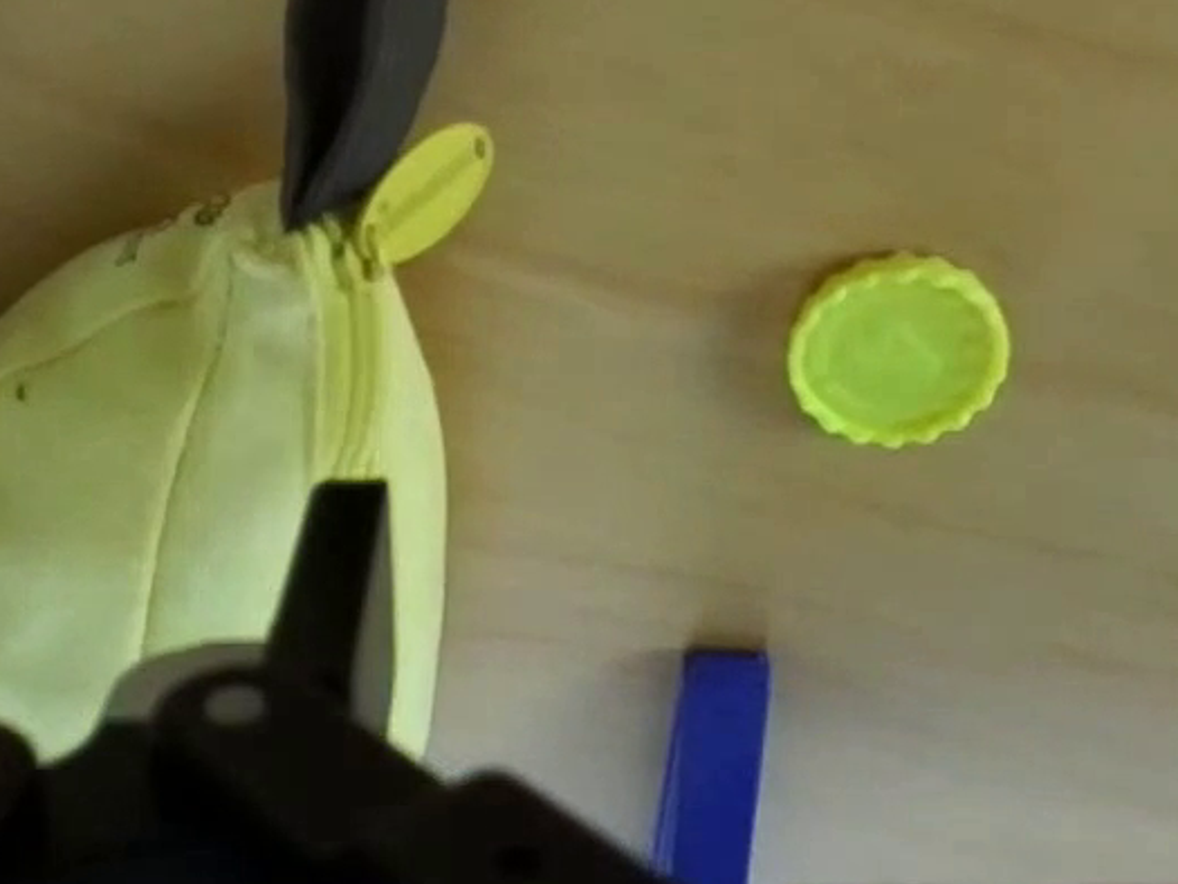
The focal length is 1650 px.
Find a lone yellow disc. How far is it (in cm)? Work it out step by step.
Location: (896, 353)
Edges: (786, 371), (1009, 330)
Size in pixels = sqrt((1009 - 786)**2 + (371 - 330)**2) = 227 px
Physical size ~ 3.3 cm
Distance = focal length * physical size / size in pixels = 1650 * 3.3 / 227 = 24.0 cm
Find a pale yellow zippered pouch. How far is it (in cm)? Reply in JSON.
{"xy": [106, 456], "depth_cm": 22.4}
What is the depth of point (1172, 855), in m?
0.315
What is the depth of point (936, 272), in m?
0.238
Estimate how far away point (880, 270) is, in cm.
23.9
